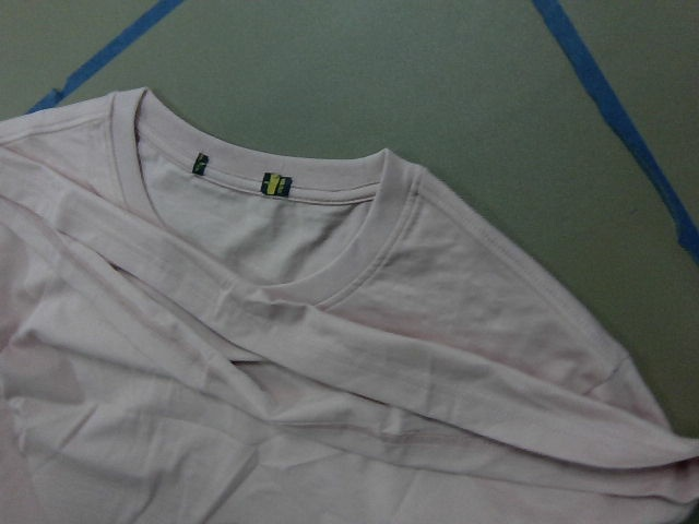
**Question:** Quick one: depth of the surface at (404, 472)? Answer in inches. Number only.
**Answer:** 10.7

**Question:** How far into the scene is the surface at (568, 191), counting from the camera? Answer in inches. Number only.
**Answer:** 9.7

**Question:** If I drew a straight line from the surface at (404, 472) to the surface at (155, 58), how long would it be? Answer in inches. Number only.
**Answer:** 11.0

